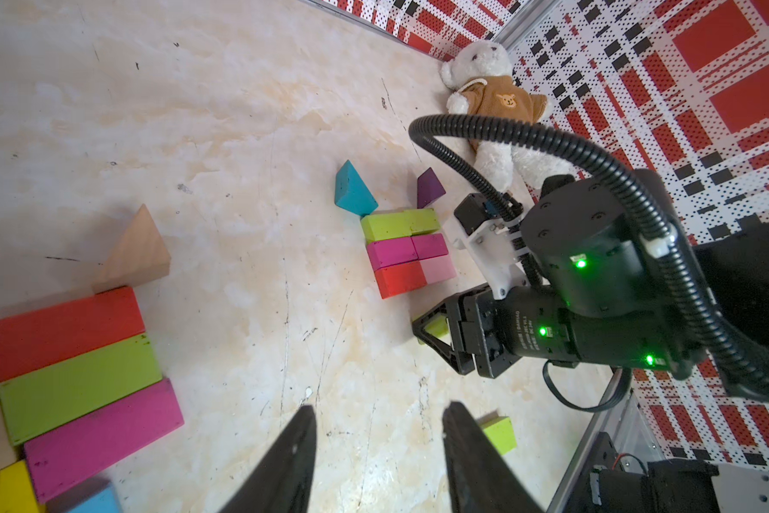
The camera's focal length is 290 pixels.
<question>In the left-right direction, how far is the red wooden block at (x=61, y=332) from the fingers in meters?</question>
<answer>left: 0.175</answer>
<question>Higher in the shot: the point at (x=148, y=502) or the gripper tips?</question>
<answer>the gripper tips</answer>
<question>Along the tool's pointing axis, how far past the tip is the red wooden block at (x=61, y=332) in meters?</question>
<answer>0.062</answer>
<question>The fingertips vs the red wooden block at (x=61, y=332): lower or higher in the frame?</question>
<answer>lower</answer>
